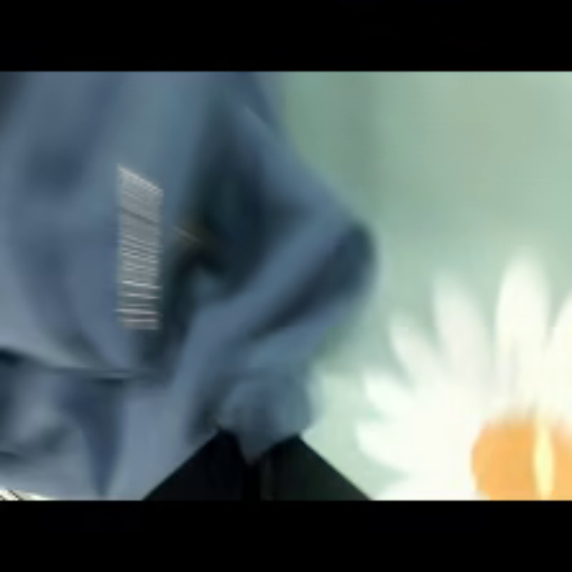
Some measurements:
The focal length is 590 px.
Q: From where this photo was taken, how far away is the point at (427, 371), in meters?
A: It's 0.193 meters away.
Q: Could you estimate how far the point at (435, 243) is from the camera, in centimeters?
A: The point at (435, 243) sits about 17.6 centimeters away.
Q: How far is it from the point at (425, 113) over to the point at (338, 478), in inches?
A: 4.0 inches
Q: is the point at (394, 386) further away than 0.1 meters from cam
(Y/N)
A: Y
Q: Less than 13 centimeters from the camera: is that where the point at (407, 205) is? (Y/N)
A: N
